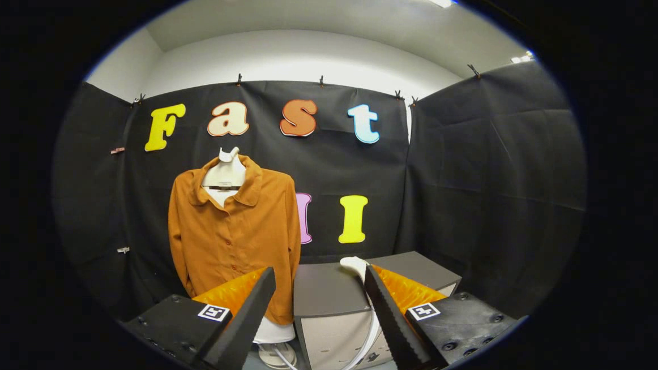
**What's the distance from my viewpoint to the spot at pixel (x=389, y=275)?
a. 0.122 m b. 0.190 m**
a

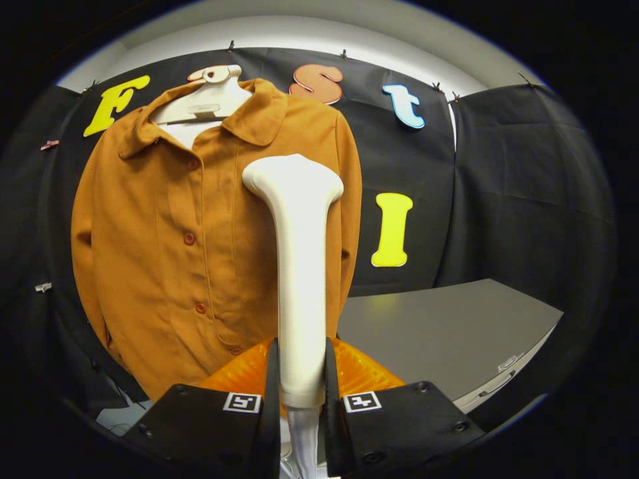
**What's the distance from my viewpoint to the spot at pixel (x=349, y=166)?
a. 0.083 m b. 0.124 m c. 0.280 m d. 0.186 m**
c

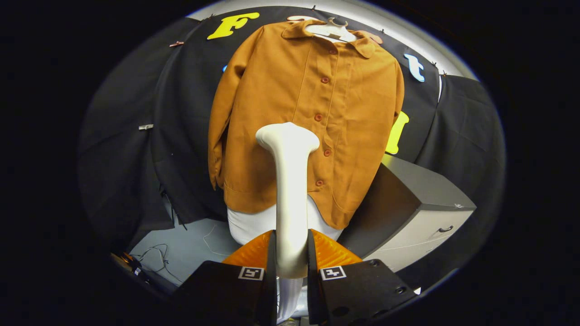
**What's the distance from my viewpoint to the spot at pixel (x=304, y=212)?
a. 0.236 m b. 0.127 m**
b

